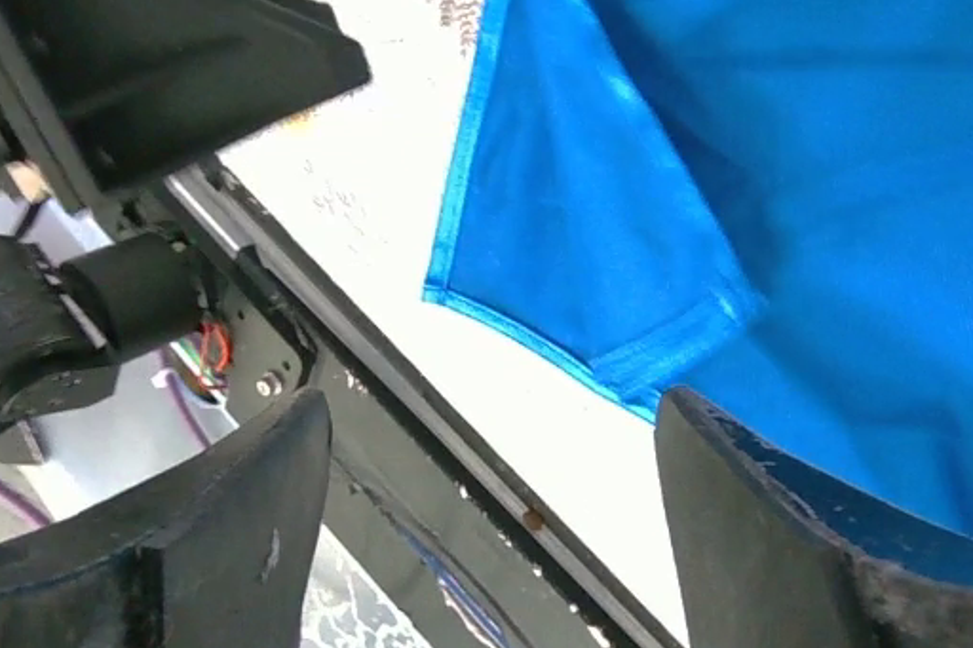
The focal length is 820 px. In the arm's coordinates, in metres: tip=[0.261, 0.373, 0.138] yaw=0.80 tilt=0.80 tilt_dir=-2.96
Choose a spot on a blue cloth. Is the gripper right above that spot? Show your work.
Blue cloth: pixel (871, 175)
Spot straight below the gripper: (779, 213)
Error right in the picture ~ 0.023 m
Error up in the picture ~ 0.015 m
Picture right, in the arm's axes = (cos(yaw), sin(yaw)) = (cos(0.80), sin(0.80)) = (0.697, 0.717)
Picture up, in the arm's axes = (-sin(yaw), cos(yaw)) = (-0.717, 0.697)
Move = error right * picture right + error up * picture up = 0.023 * (0.697, 0.717) + 0.015 * (-0.717, 0.697) = (0.005, 0.027) m
New position = tip + move = (0.261, 0.373) + (0.005, 0.027) = (0.266, 0.400) m
Length of the move = sqrt(0.005**2 + 0.027**2) = 0.027 m
Lined up (within 0.02 m)? 0.027 >= 0.02, so no
